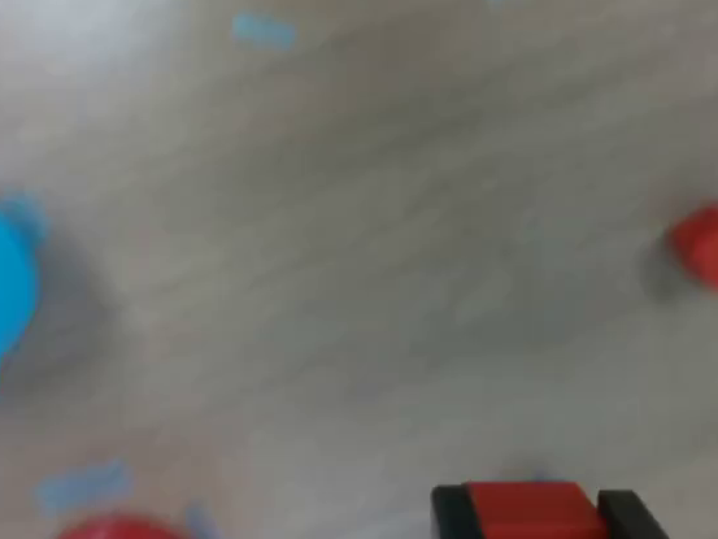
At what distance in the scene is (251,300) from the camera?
348 millimetres

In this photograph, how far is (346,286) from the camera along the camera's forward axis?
34.8cm

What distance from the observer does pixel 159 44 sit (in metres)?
0.311

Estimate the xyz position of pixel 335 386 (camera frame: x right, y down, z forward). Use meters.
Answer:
(-0.011, 0.054, 0.364)

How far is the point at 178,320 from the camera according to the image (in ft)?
1.148

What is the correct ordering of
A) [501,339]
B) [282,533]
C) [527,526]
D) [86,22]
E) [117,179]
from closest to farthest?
[527,526]
[86,22]
[117,179]
[501,339]
[282,533]

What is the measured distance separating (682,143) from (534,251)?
0.075m

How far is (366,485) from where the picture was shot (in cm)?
38.2

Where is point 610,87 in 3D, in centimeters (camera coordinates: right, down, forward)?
(10.3, -7.4, 32.3)

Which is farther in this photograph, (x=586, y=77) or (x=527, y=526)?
(x=586, y=77)

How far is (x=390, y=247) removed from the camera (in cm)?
34.2

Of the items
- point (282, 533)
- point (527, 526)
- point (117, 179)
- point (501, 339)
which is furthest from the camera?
point (282, 533)

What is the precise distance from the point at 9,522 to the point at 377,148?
246mm

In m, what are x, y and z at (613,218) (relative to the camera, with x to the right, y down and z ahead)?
(0.110, -0.022, 0.342)

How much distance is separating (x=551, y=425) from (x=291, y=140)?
0.180 meters

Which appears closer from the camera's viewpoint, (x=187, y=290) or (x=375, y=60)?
(x=375, y=60)

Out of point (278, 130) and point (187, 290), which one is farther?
point (187, 290)

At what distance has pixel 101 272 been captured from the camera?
0.341m

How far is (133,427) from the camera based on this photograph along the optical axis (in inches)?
14.42

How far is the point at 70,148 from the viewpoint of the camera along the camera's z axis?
32.3 cm

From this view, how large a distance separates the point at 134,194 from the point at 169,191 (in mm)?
14

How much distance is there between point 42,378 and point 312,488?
0.133 m
